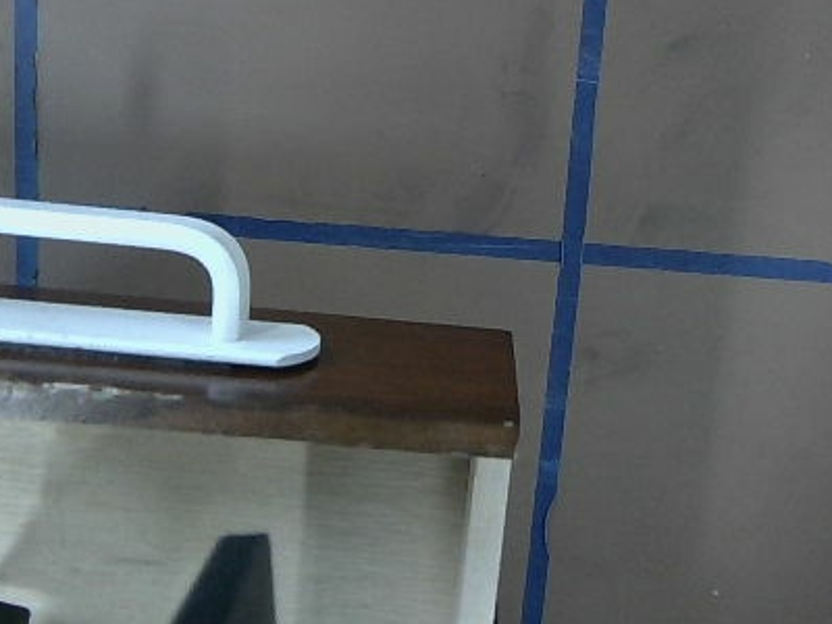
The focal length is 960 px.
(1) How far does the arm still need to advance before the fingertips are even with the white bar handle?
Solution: about 0.122 meters
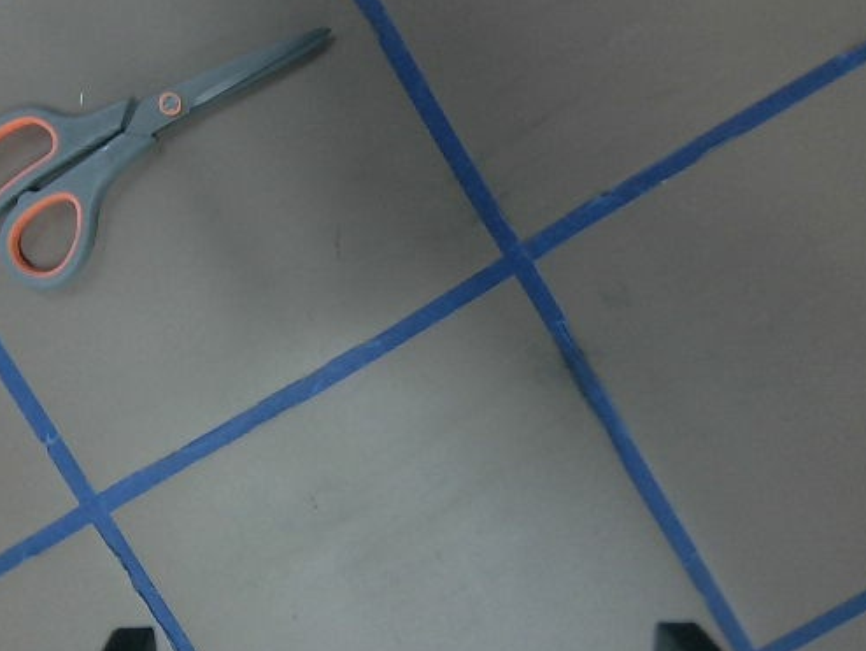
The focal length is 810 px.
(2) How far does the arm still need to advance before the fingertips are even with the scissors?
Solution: about 0.235 meters
